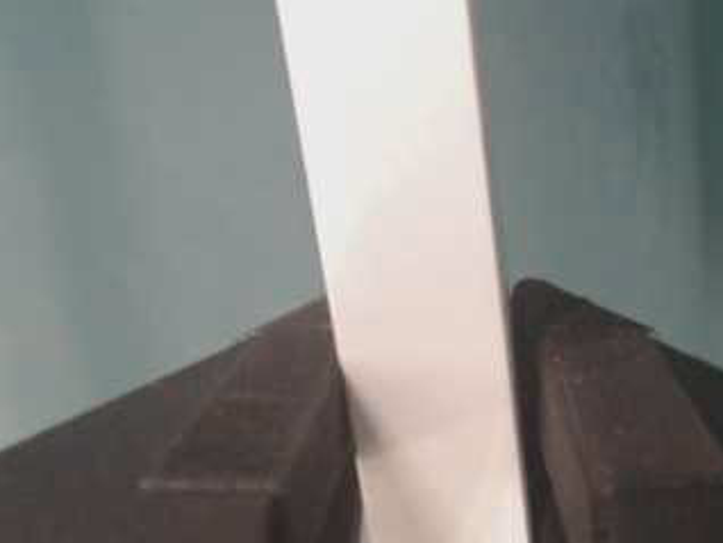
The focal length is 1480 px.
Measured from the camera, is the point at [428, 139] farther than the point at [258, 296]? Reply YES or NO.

NO.

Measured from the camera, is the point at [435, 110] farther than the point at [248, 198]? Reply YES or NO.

NO.

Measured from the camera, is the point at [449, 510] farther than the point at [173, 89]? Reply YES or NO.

NO.

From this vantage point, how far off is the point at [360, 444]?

From where the picture was taken, the point at [360, 444] is about 13.2 cm away.

